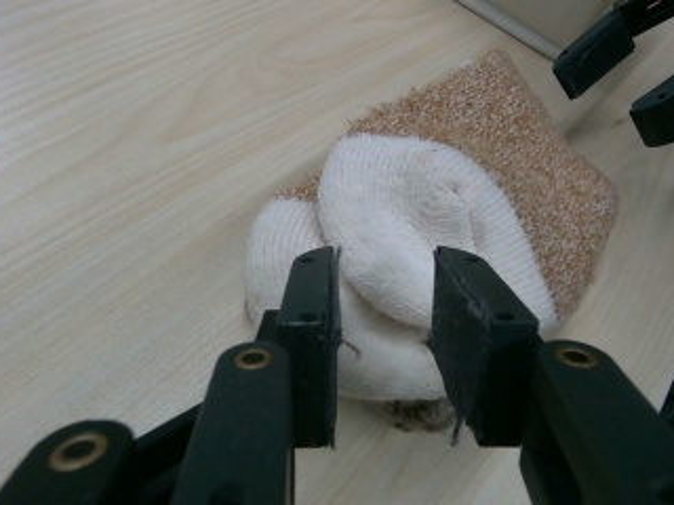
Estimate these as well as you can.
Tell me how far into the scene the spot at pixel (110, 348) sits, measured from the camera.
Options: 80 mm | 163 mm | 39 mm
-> 163 mm
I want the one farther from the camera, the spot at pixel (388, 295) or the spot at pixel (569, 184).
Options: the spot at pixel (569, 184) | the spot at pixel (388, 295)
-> the spot at pixel (569, 184)
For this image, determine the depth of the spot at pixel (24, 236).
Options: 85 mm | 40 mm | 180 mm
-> 180 mm
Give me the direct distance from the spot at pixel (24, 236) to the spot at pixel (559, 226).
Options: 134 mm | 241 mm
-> 241 mm
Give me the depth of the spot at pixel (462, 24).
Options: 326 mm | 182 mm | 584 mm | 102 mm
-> 326 mm
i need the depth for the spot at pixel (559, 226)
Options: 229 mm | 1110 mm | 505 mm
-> 229 mm
